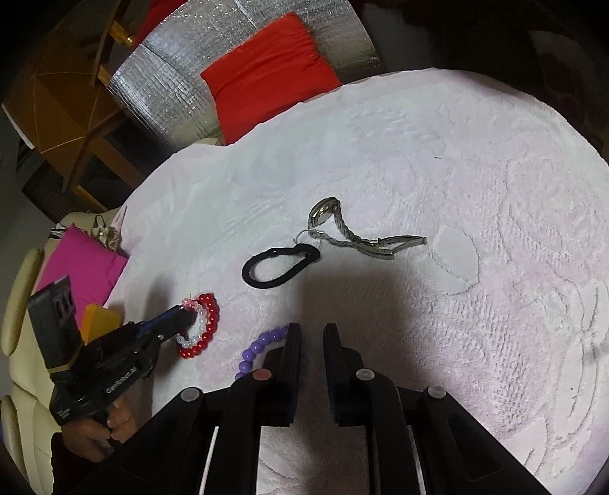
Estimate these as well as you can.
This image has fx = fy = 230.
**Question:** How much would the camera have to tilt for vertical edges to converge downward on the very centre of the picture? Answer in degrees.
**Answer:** 46

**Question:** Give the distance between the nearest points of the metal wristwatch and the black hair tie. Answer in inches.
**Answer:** 0.4

